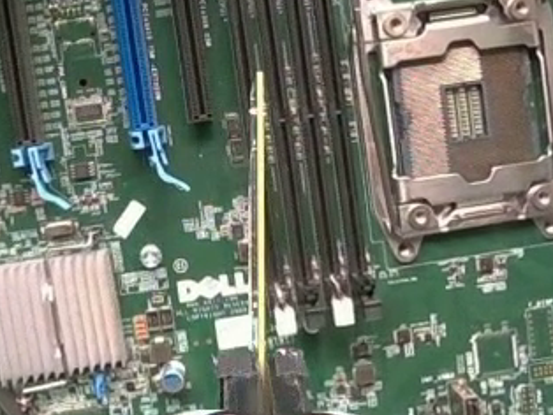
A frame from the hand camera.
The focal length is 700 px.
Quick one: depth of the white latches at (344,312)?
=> 24.3 centimetres
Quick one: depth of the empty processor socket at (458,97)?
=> 25.4 centimetres
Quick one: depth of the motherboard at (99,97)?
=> 24.0 centimetres
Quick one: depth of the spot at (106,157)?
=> 24.3 centimetres
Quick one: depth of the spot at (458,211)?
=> 25.7 centimetres
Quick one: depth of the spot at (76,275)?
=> 24.1 centimetres
